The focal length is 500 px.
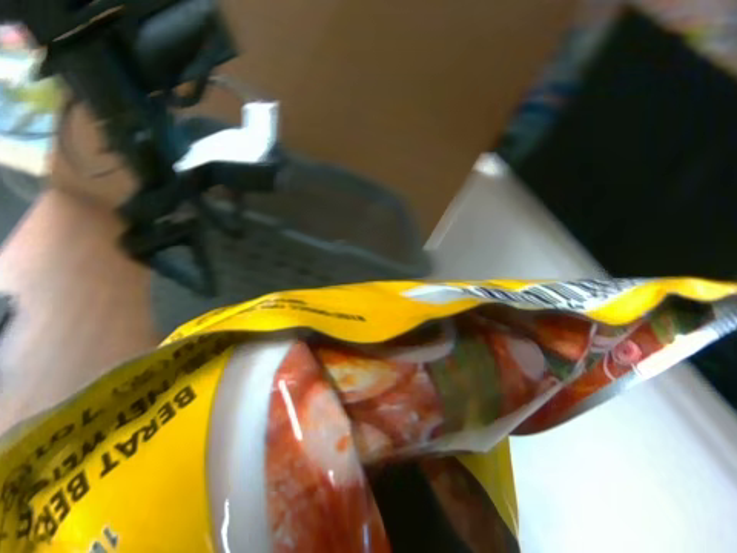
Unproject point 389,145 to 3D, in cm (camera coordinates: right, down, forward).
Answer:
(4.2, -27.4, 104.4)

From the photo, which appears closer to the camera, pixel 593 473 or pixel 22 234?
pixel 593 473

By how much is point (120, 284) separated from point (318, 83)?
516mm

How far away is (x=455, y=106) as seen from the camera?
3.337 ft

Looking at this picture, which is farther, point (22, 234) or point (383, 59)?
point (383, 59)

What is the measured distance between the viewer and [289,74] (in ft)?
3.040

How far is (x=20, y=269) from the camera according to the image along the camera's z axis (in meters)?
0.736

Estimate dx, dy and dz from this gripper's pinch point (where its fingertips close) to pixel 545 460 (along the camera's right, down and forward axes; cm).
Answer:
(26.0, 23.0, 63.4)

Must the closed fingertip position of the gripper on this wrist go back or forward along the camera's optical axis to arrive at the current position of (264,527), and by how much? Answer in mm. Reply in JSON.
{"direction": "back", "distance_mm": 35}

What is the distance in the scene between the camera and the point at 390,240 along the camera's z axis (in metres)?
0.946

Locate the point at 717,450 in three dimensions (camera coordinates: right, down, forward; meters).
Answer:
(0.479, 0.239, 0.705)

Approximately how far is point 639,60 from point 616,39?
0.272 feet

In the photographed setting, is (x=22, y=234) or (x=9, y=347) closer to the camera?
(x=9, y=347)

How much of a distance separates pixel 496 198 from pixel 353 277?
452 mm

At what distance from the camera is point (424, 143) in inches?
41.49

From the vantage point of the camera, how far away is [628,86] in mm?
1112

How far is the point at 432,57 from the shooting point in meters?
0.950

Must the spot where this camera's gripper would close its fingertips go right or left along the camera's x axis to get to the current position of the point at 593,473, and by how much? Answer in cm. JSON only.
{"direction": "right", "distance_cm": 29.5}

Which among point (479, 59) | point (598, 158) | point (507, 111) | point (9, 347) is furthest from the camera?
point (598, 158)

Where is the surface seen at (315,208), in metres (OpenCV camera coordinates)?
(-0.101, -0.130, 0.944)

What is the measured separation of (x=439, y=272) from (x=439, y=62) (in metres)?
0.444

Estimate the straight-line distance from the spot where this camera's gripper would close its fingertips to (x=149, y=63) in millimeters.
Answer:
347

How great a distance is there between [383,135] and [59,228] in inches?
25.02

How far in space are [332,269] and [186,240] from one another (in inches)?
13.82

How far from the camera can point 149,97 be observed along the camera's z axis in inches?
14.46

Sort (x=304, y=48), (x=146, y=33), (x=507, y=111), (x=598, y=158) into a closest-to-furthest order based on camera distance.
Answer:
(x=146, y=33) < (x=304, y=48) < (x=507, y=111) < (x=598, y=158)

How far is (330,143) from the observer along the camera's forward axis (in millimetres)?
1020
